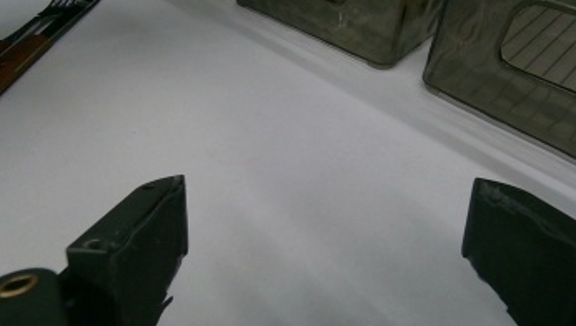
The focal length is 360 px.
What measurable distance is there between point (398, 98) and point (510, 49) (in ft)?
0.29

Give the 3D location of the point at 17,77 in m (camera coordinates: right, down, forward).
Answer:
(-0.178, -0.056, 0.238)

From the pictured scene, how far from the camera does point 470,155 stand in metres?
0.17

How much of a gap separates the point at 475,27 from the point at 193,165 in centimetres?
14.9

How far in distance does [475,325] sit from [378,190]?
0.06m

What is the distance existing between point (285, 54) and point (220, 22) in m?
0.07

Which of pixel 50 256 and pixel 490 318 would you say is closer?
pixel 490 318

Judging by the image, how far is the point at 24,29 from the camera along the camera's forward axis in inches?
10.86

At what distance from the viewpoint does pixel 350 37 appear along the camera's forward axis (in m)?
0.23

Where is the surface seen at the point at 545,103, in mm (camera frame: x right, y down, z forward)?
(117, -27, 163)

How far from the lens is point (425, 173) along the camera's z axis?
6.63 inches

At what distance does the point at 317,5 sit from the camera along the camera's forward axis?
231mm

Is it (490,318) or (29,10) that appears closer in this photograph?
(490,318)

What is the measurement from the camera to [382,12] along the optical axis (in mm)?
200

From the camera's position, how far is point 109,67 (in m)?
0.24

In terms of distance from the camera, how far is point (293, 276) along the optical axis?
139mm

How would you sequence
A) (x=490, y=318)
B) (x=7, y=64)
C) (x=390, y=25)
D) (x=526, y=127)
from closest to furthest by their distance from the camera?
(x=490, y=318)
(x=526, y=127)
(x=390, y=25)
(x=7, y=64)

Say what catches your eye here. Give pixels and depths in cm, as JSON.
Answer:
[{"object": "white table", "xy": [287, 175], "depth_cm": 17.3}]
